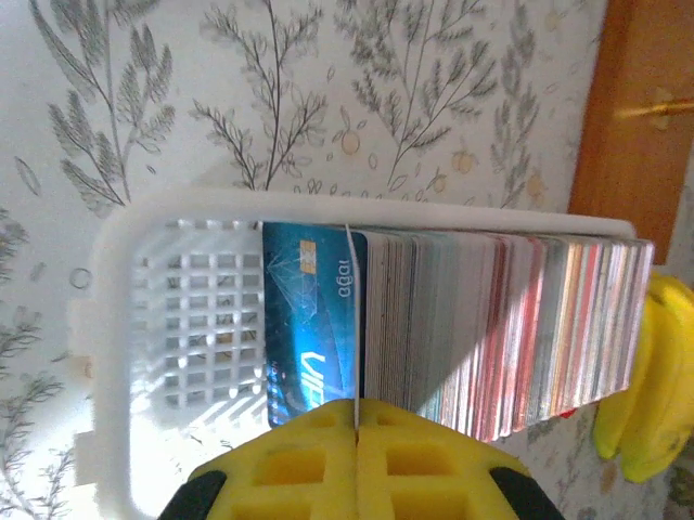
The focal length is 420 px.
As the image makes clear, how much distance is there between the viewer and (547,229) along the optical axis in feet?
0.637

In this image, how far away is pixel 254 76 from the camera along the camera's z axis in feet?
0.494

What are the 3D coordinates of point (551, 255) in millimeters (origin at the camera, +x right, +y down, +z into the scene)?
(82, -2, 172)

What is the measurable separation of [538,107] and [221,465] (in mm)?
244

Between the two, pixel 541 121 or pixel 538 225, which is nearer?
pixel 538 225

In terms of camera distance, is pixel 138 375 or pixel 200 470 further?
pixel 138 375

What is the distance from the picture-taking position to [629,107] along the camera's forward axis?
10.18 inches

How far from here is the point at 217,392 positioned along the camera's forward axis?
16.1 cm

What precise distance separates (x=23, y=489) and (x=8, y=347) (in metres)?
0.048

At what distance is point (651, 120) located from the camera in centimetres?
27.4

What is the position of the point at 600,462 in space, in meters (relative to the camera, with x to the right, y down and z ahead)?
(0.219, 0.178, 0.367)

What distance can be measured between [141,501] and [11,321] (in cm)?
8.1

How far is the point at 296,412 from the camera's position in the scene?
0.152m

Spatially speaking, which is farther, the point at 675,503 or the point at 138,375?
the point at 675,503

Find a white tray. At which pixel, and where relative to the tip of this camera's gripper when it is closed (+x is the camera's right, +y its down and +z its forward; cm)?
(184, 314), offset (-6.0, -1.6, 5.6)

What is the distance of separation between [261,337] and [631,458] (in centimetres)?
30.2

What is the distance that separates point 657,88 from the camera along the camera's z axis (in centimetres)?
27.1

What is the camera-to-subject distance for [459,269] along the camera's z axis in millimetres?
143
